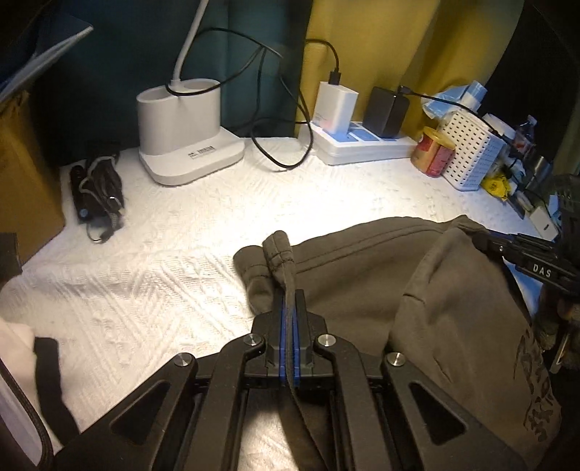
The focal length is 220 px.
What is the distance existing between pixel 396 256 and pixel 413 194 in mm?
131

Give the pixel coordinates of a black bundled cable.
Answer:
(98, 196)

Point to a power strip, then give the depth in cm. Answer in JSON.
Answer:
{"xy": [363, 145], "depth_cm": 23.0}

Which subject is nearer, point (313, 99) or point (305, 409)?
point (305, 409)

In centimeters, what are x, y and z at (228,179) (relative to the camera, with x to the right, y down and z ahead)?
(-5.3, -5.3, 18.8)

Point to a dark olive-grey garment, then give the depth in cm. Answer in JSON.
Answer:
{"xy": [363, 268], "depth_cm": 13.5}

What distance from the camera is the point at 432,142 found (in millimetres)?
239

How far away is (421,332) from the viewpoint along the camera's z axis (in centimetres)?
10.1

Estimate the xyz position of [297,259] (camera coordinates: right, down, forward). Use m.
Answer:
(0.005, 0.012, 0.135)

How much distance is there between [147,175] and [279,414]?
21.5cm

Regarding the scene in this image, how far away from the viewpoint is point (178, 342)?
99mm

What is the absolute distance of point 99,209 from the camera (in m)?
0.122

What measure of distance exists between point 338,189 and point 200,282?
14.9 cm

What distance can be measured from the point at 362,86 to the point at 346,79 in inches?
1.12

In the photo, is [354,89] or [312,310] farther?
[354,89]

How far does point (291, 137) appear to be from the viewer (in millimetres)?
257

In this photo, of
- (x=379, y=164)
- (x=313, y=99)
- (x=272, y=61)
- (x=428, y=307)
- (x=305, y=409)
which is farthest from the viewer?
(x=379, y=164)

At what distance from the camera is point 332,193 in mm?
200

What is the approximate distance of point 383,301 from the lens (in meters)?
0.120

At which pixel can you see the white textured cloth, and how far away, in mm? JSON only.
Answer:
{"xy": [163, 254], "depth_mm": 129}

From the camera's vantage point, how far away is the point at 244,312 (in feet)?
0.387

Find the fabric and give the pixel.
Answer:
(537,384)
